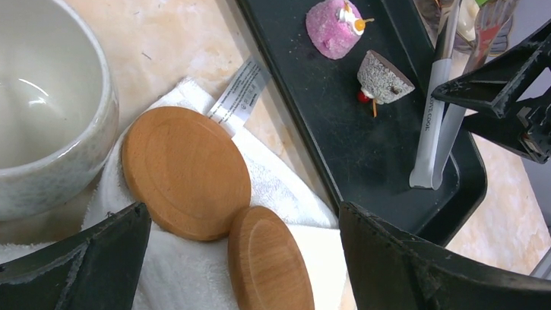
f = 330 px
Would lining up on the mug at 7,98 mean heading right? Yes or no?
no
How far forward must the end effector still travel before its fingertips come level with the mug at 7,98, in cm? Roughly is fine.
6cm
